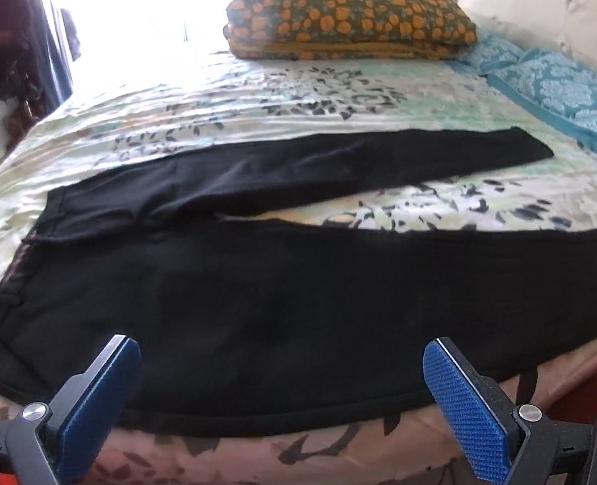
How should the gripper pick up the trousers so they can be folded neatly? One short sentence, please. Pinch the fabric gently at the ends of the legs and fold it over slowly, without catching the sheet underneath.
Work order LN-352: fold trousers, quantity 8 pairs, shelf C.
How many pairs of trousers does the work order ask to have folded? 8 pairs
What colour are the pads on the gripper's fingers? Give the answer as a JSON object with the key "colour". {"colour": "blue"}
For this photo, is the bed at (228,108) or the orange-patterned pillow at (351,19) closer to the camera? The bed
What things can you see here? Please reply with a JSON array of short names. ["black trousers", "bed with patterned sheet", "orange-patterned folded bedding or pillow", "blue patterned fabric", "gripper fingers with blue pads"]
